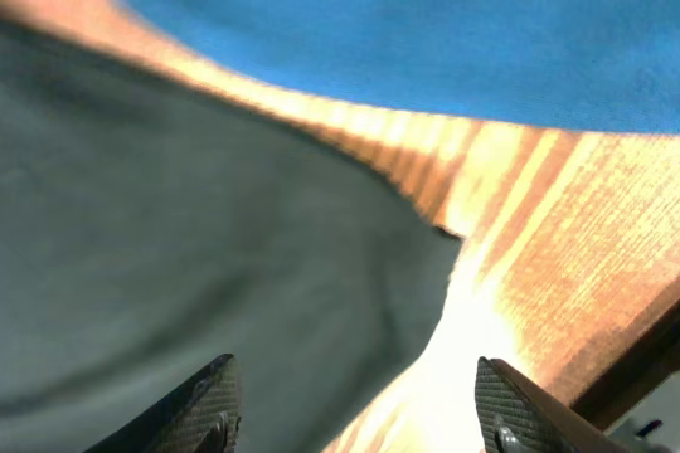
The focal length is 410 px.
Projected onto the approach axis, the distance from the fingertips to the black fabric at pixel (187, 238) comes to 0.095 metres.
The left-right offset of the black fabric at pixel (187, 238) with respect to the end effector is 0.083 metres to the left.
